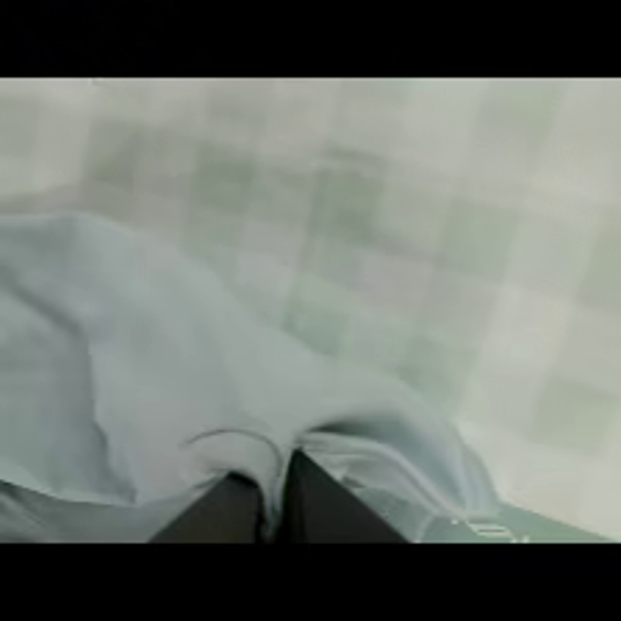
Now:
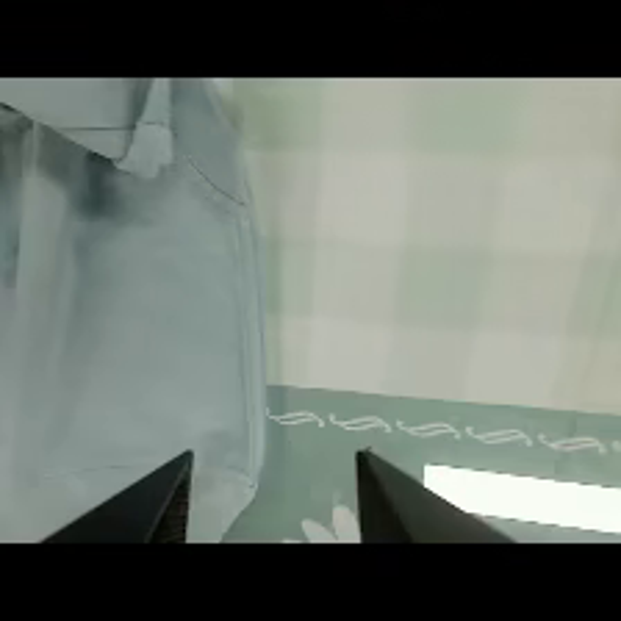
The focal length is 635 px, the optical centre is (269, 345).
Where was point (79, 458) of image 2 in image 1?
hidden
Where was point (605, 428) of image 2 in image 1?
out of view
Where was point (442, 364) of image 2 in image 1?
out of view
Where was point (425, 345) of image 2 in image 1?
out of view
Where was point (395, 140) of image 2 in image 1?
out of view
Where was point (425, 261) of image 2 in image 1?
out of view
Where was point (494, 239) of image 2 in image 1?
out of view
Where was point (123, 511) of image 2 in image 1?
on the gripper
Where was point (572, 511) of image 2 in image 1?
out of view
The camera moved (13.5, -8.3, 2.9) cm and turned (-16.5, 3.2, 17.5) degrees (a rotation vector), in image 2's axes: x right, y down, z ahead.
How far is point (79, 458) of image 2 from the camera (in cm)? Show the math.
In image 1: hidden, so can't triangulate
Depth ≈ 39.7 cm
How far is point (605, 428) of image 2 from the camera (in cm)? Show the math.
In image 1: out of view, so can't triangulate
Depth ≈ 33.3 cm
